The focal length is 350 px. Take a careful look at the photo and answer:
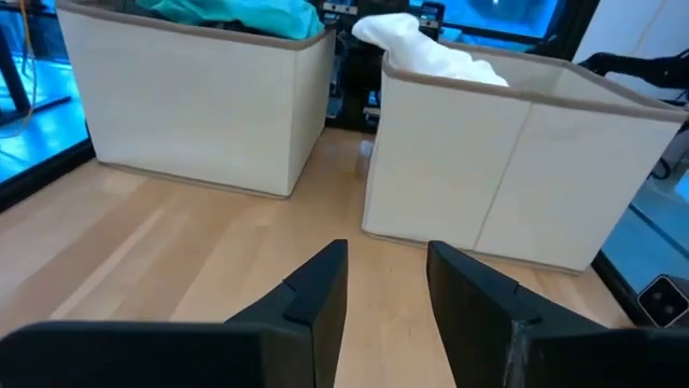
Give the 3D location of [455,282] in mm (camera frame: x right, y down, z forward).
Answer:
(25, 20, 81)

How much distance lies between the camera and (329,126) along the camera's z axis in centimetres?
76.1

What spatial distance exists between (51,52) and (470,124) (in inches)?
153.93

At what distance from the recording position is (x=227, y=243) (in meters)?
0.400

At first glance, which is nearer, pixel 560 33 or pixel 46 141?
pixel 560 33

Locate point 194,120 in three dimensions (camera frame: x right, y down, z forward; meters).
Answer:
(-0.195, -0.098, 0.441)

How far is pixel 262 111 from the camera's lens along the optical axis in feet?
1.393

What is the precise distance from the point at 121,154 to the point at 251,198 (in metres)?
0.194

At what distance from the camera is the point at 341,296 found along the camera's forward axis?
91 mm

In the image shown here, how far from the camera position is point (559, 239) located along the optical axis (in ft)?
1.298

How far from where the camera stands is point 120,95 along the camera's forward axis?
0.433m

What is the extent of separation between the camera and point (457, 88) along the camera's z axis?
34.4 centimetres

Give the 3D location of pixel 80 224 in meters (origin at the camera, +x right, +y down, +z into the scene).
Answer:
(-0.301, 0.031, 0.389)

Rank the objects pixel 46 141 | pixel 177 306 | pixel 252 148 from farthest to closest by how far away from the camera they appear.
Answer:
pixel 46 141, pixel 252 148, pixel 177 306

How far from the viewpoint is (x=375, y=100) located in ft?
2.410

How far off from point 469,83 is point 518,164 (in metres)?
0.100

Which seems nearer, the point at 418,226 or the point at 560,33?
the point at 418,226

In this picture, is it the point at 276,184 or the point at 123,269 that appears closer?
the point at 123,269

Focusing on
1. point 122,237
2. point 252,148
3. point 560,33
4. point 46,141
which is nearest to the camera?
point 122,237

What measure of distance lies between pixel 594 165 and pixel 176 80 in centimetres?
46.8

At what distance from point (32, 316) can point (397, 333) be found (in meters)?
0.313

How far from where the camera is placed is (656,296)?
368mm

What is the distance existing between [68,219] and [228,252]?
19.2 centimetres
